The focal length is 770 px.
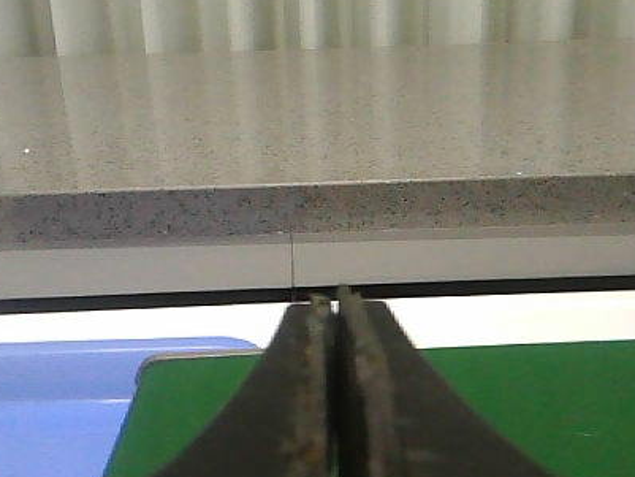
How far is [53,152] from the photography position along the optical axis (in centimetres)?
66.7

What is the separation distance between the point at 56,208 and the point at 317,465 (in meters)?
0.537

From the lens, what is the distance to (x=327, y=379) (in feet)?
0.328

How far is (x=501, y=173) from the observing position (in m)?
0.567

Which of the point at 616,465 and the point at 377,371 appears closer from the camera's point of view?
the point at 377,371

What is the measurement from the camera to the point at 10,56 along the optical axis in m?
1.118

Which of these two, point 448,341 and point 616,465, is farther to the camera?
point 448,341

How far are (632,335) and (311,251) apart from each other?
23.3 cm

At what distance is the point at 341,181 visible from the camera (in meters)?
0.566

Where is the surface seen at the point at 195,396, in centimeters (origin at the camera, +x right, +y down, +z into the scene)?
(-5.7, 7.4, 37.6)

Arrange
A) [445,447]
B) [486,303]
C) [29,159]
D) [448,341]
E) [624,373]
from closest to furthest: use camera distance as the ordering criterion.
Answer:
[445,447]
[624,373]
[448,341]
[486,303]
[29,159]

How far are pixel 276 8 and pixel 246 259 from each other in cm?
60.1

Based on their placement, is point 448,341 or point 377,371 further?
point 448,341

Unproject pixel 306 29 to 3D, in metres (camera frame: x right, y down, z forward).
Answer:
(-0.016, -0.295, 1.079)

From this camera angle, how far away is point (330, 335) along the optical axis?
11.1 centimetres

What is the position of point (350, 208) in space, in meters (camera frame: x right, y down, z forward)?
(0.025, -0.022, 0.572)

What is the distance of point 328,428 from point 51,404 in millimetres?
445

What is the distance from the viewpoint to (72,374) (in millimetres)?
495

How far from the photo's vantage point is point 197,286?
1.992ft

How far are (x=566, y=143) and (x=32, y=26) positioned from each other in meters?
0.820

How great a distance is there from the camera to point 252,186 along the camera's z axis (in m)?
0.568

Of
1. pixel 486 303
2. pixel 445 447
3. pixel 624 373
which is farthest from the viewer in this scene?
pixel 486 303
